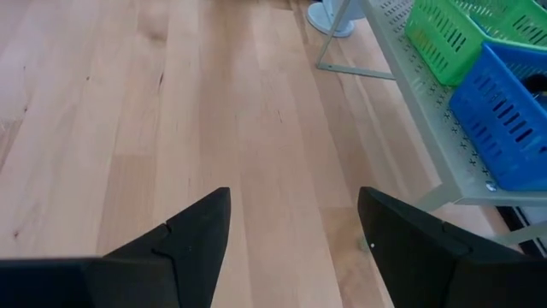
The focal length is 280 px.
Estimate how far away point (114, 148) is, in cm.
31.2
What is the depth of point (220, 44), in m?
0.454
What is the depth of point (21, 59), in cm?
34.4
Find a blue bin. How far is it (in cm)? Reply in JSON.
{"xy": [500, 115], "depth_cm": 20.5}
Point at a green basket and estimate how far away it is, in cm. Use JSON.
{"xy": [447, 37], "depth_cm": 25.5}
